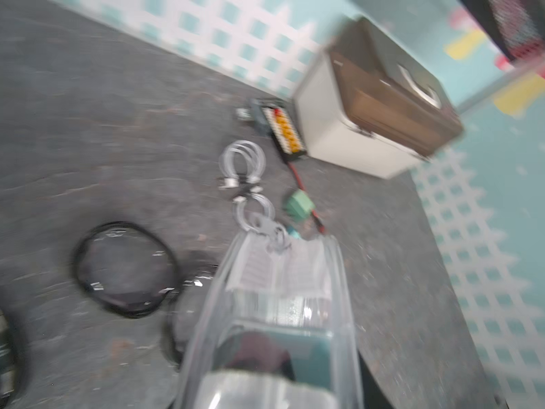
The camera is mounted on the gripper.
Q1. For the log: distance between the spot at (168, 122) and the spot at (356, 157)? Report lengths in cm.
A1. 40.1 cm

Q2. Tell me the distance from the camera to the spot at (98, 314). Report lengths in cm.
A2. 25.0 cm

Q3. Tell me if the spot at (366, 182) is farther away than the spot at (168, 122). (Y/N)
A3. Y

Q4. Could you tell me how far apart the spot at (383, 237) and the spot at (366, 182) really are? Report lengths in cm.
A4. 14.3 cm

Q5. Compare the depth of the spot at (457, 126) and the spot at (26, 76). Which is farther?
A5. The spot at (457, 126)

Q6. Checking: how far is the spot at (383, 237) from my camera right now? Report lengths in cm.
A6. 55.7 cm

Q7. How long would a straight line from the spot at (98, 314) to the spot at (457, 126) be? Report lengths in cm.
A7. 68.9 cm

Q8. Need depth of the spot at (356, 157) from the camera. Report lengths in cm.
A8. 53.1 cm

